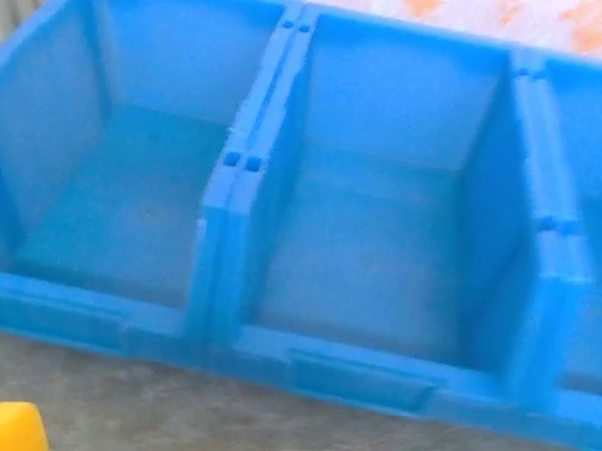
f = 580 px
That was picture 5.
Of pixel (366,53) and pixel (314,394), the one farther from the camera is pixel (366,53).
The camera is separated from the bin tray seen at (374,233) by 403 mm.
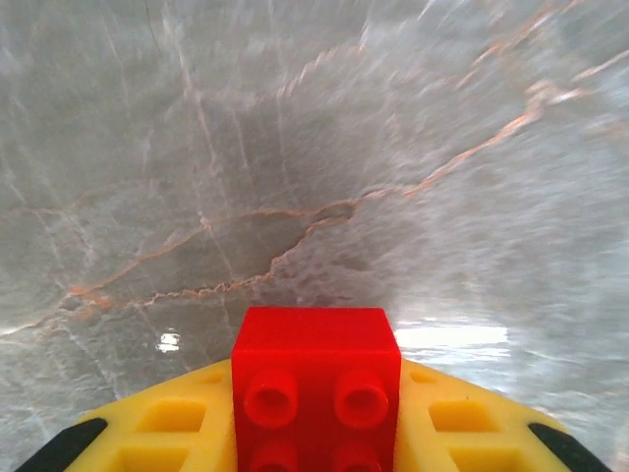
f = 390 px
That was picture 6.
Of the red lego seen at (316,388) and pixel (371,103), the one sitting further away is pixel (371,103).
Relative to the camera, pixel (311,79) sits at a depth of 91 mm.
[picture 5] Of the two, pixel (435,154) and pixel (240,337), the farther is pixel (435,154).
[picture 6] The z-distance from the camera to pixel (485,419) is 70 mm.
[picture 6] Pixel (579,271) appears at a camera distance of 107 mm.
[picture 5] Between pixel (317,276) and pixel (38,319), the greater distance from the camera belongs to pixel (317,276).
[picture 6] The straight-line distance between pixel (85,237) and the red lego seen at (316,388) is 66 mm.
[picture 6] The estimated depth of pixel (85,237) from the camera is 94 mm.
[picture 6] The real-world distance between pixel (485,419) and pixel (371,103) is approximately 71 mm.
